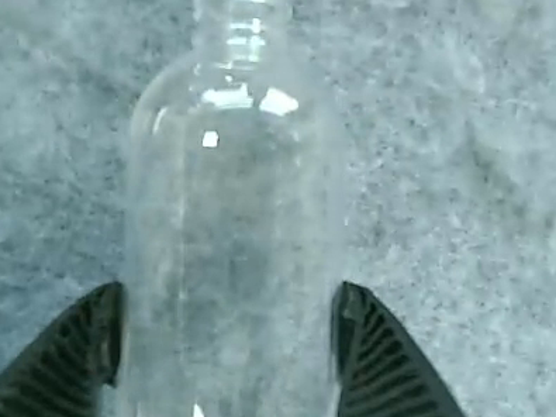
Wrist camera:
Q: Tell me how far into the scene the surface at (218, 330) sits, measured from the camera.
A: about 139 mm
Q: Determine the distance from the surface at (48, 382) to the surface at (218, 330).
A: about 45 mm
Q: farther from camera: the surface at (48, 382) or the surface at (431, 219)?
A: the surface at (431, 219)
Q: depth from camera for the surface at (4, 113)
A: about 135 mm
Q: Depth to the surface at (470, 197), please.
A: about 153 mm
